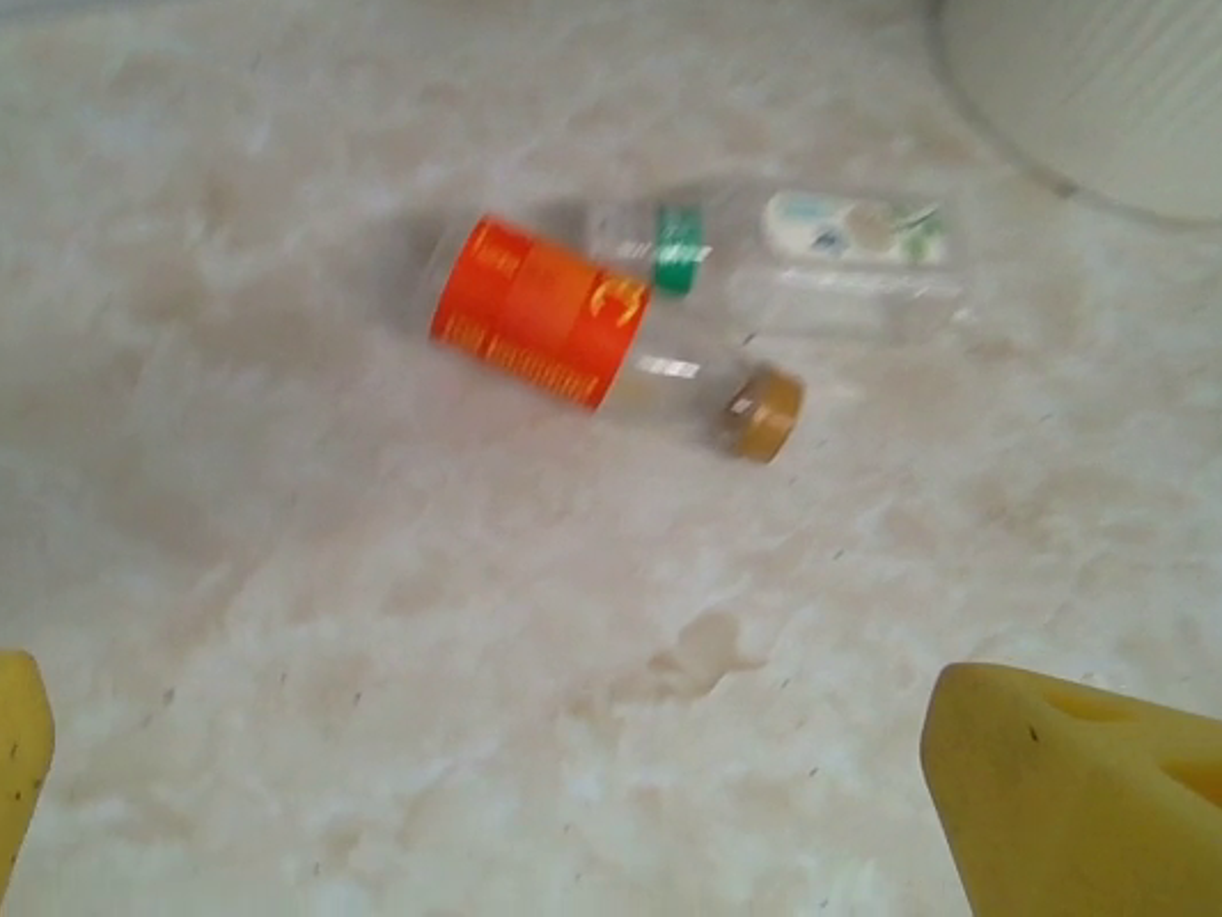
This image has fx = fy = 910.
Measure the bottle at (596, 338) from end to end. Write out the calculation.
Real size ≈ 17.6 cm
Edge pixels: (430, 262), (791, 427)
Apparent size = √((791 − 430)² + (427 − 262)²) = 397 px
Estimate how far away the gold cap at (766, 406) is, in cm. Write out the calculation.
Real size ≈ 3.6 cm
Edge pixels: (743, 454), (783, 374)
Apparent size = √((783 − 743)² + (454 − 374)²) = 89 px
Distance from the camera = focal length × real size / apparent size = 910 × 3.6 / 89 = 36.8 cm
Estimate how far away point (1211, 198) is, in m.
0.461
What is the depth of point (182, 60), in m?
0.481
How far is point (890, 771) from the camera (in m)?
0.330
